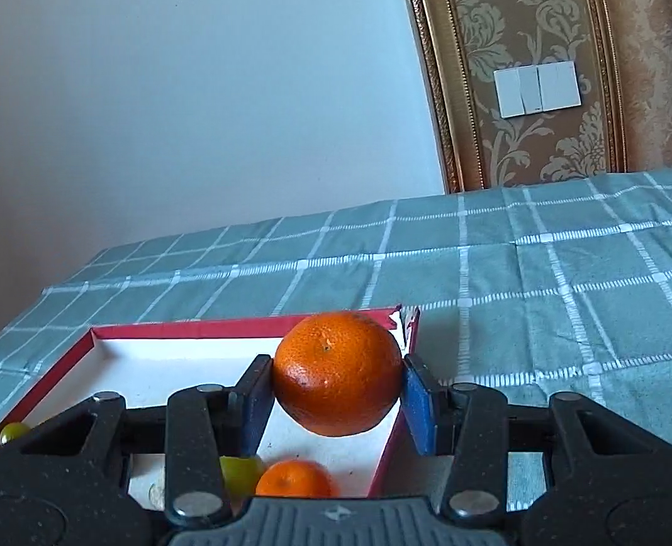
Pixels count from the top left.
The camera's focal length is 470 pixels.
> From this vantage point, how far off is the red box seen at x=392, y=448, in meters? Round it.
0.24 m
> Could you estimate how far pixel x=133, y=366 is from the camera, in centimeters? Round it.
41 cm
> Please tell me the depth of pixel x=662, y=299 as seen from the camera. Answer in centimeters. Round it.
32 cm
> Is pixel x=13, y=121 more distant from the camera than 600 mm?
Yes
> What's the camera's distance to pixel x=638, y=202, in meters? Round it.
0.47 m
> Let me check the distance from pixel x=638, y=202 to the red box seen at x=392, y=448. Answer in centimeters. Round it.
43 cm
